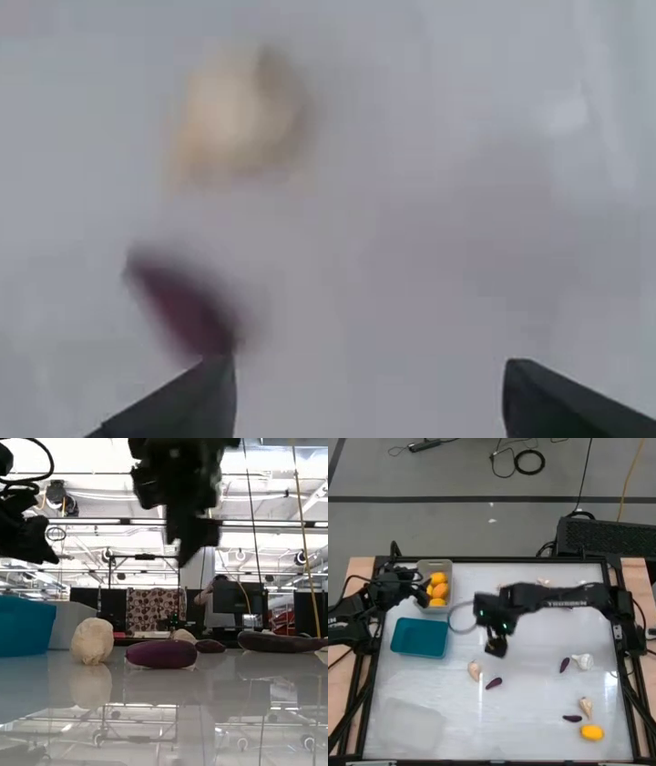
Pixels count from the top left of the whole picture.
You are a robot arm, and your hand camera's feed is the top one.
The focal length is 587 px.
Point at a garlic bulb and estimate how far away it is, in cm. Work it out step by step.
Pixel: (238, 113)
Edge pixels: (233, 48), (241, 176)
Span in pixels = sqrt((241 - 233)^2 + (176 - 48)^2) = 128 px
Physical span: about 4.9 cm
Depth = focal length * physical span / span in pixels = 587 * 4.9 / 128 = 22.5 cm
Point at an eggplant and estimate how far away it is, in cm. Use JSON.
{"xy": [183, 302], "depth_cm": 23.1}
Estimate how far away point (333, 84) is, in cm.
22.0
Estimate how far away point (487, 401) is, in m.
0.225
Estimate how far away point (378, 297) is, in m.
0.230
